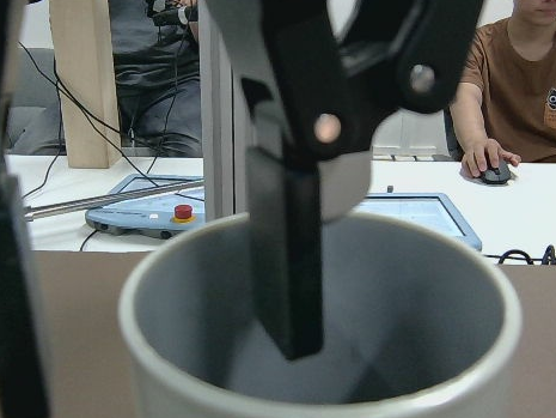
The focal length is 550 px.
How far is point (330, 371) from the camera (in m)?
0.16
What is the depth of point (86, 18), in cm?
113.3
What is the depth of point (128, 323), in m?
0.11
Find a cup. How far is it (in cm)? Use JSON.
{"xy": [405, 383], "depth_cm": 15.3}
